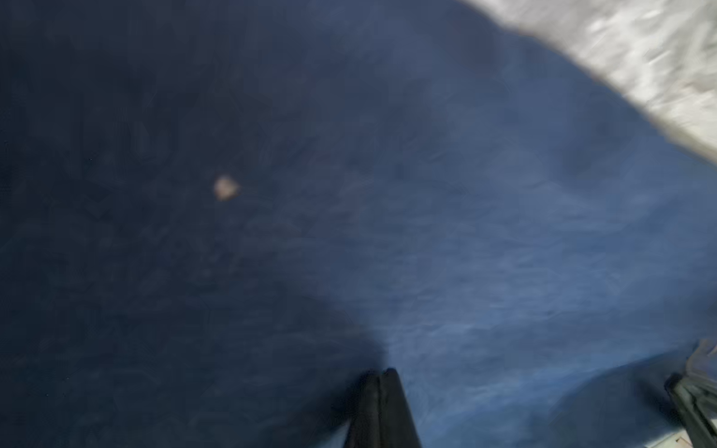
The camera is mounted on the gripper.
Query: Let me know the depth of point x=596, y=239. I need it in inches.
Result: 4.7 inches.
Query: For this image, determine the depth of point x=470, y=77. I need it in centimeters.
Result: 8.5 centimeters.
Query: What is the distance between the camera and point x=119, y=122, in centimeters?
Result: 6.3 centimeters.
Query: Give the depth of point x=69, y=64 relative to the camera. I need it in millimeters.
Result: 58 millimeters.
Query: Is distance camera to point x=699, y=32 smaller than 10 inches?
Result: Yes.
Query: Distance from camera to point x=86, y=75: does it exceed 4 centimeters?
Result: Yes.
